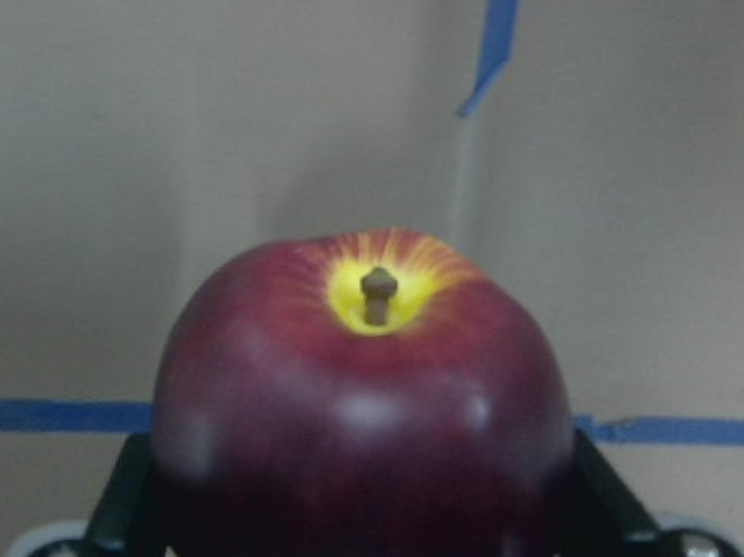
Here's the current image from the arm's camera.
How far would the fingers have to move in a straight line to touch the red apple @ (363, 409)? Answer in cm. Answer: 4.2 cm
